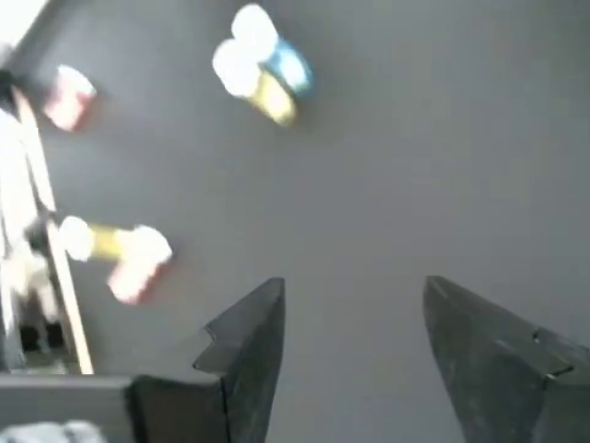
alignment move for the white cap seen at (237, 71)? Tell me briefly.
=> Correction is 6.4 centimeters to the left and 5.8 centimeters up.
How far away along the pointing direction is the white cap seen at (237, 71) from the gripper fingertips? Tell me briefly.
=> Estimated 19.9 centimeters.
